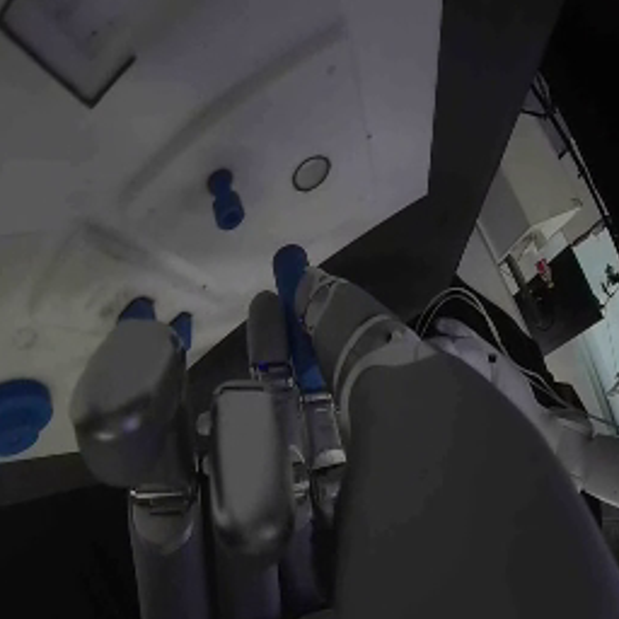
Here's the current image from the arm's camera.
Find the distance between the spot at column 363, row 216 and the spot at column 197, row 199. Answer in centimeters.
13.2 cm
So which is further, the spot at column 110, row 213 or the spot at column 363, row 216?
The spot at column 363, row 216.
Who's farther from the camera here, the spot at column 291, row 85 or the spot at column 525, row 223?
The spot at column 525, row 223 is more distant.
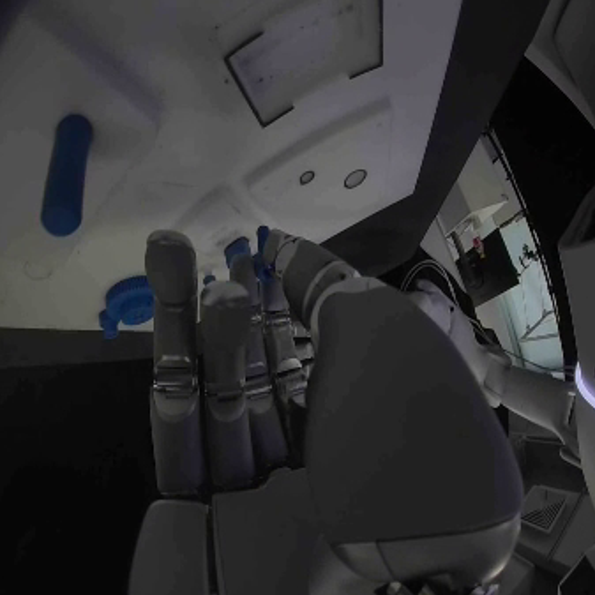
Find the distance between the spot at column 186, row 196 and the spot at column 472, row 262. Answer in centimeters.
190.0 cm
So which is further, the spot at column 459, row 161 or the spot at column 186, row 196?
The spot at column 459, row 161.
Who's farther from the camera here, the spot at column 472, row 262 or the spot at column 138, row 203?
The spot at column 472, row 262 is more distant.
